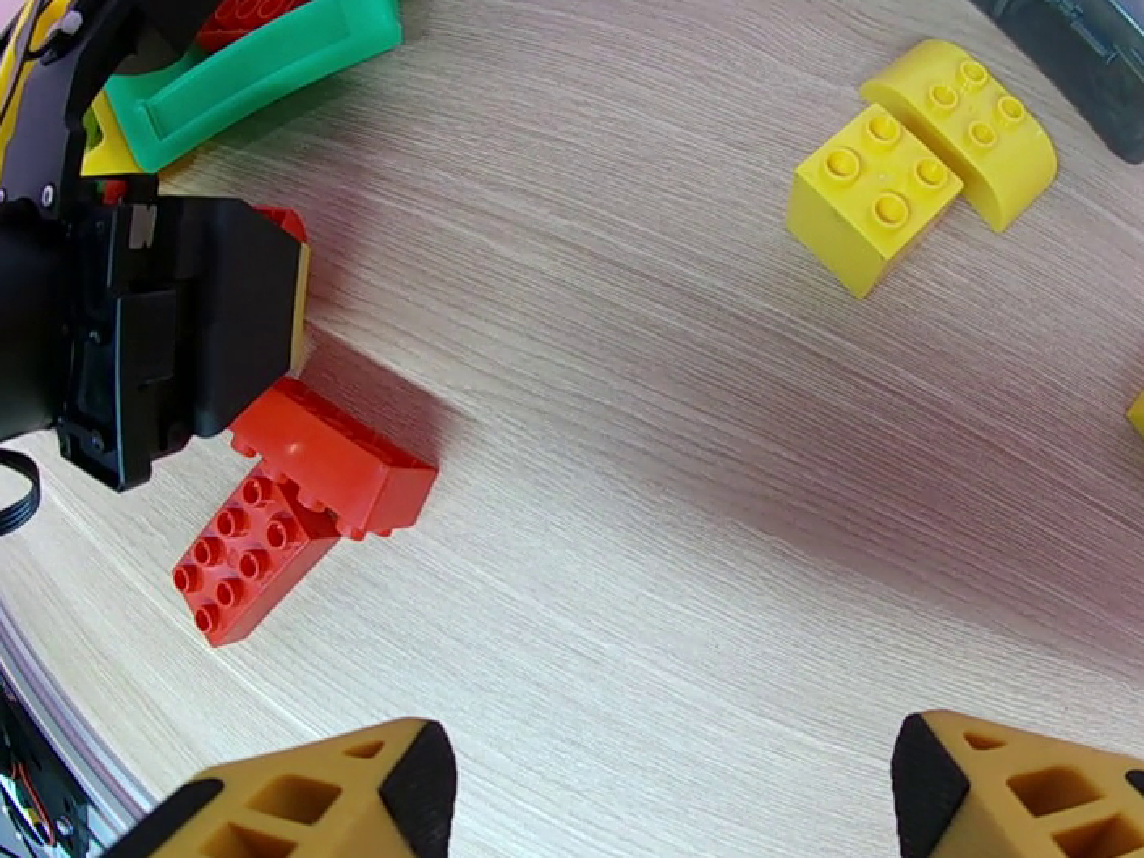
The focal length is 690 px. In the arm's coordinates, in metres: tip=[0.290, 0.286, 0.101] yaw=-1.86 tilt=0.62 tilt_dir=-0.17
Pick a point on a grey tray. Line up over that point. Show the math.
Grey tray: pixel (1110, 5)
Going straight down, the gripper lands at: (701, 641)
Error right in the picture: about 0.126 m
Error up in the picture: about 0.172 m
Picture right, in the arm's axes = (cos(yaw), sin(yaw)) = (cos(-1.86), sin(-1.86)) = (-0.285, -0.958)
Picture up, in the arm's axes = (-sin(yaw), cos(yaw)) = (0.958, -0.285)
Move = error right * picture right + error up * picture up = 0.126 * (-0.285, -0.958) + 0.172 * (0.958, -0.285) = (0.129, -0.170) m
Goal = tip + move = (0.290, 0.286) + (0.129, -0.170) = (0.419, 0.116) m
Distance to move = sqrt(0.129^2 + (-0.170)^2) = 0.213 m
Lined up to begin with (within 0.02 m)? 0.213 >= 0.02, so no
